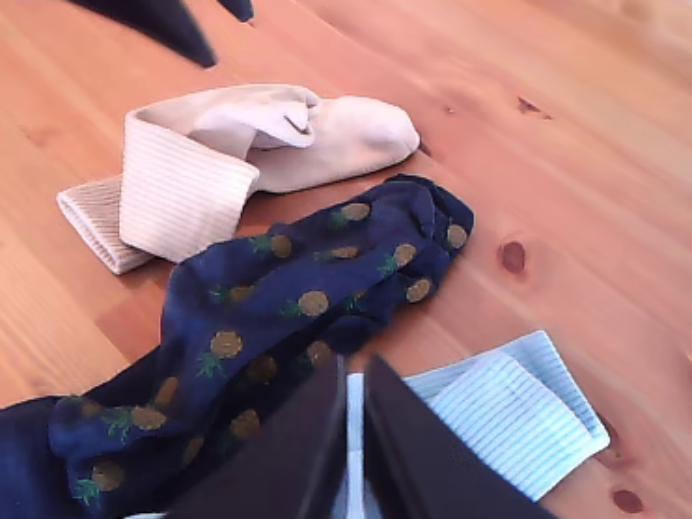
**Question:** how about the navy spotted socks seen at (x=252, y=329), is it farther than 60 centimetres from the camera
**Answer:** no

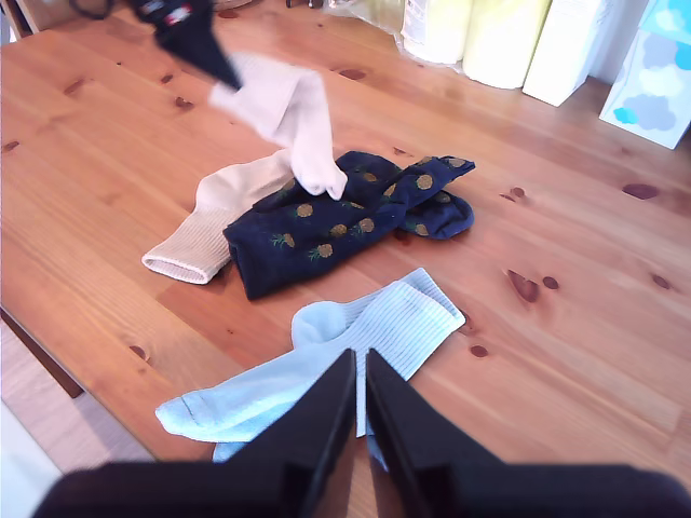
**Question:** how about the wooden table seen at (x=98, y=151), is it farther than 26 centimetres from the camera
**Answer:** yes

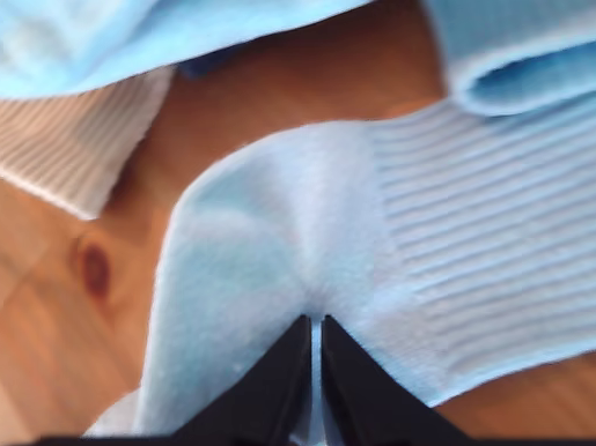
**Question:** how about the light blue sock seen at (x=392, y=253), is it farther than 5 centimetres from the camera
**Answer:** yes

